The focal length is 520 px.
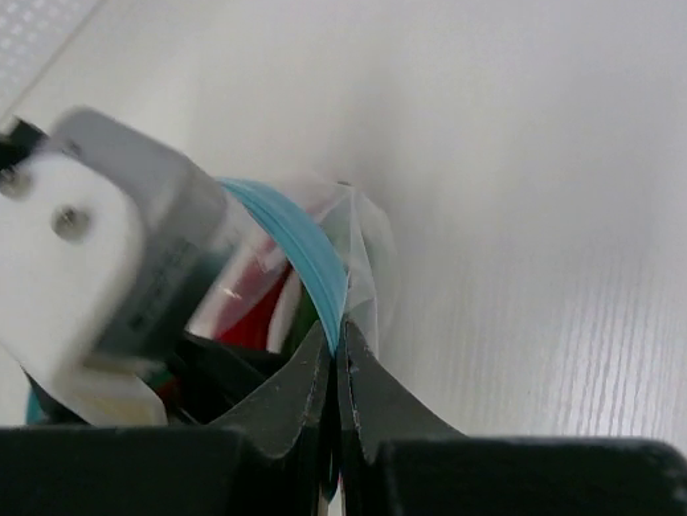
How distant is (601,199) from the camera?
0.267 m

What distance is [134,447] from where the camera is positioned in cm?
3.3

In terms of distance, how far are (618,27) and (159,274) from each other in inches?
11.11

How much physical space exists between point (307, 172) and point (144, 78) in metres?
0.133

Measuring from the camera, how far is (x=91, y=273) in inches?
3.38

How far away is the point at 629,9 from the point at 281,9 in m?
0.198

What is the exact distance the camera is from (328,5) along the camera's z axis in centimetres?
31.3

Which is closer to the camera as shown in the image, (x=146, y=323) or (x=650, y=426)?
(x=146, y=323)

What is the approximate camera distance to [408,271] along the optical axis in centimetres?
28.7

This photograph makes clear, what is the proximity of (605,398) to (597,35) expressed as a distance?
191mm

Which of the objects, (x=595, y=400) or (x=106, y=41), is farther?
(x=106, y=41)

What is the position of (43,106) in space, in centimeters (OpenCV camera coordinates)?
(-20.8, -10.5, 35.7)

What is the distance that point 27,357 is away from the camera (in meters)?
0.086

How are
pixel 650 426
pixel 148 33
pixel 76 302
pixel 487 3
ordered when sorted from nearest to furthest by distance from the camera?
pixel 76 302, pixel 650 426, pixel 487 3, pixel 148 33

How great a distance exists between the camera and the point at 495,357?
0.892 feet

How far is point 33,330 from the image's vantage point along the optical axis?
0.086 meters

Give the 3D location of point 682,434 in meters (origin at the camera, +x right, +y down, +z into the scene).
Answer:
(0.165, 0.086, 0.248)

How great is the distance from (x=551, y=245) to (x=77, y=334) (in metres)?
0.241

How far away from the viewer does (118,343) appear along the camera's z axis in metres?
0.095

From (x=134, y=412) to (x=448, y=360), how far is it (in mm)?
196

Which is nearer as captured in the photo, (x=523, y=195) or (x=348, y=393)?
(x=348, y=393)

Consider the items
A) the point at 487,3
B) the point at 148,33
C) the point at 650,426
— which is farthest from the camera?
the point at 148,33

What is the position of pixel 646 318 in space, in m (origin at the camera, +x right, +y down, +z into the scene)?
(0.152, 0.030, 0.256)
